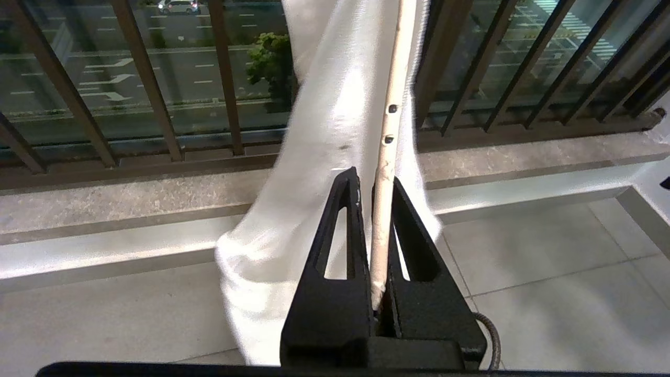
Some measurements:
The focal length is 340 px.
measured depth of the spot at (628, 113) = 1.015 m
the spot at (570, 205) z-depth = 1.206 m
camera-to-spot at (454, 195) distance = 0.988 m
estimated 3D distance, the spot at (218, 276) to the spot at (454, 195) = 0.711 m
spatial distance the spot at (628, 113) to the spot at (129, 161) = 1.377 m
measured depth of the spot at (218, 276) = 0.938 m
